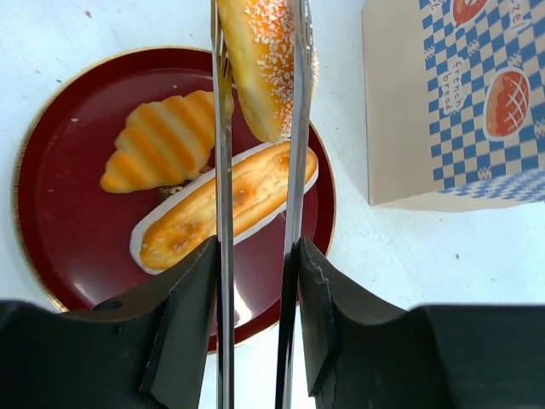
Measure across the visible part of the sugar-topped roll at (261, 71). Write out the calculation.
Real size ≈ 2.8 cm
Opposite edges: (232, 71), (292, 71)
Apparent size = 292 - 232 = 60 px
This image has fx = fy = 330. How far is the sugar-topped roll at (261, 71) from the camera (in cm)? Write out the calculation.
Depth = focal length × real size / apparent size = 330 × 2.8 / 60 = 15.4 cm
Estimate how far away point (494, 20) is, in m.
0.27
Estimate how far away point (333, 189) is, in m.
0.37
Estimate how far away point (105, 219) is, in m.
0.31
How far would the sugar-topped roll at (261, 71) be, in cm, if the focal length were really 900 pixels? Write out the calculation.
Depth = focal length × real size / apparent size = 900 × 2.8 / 60 = 42.0 cm
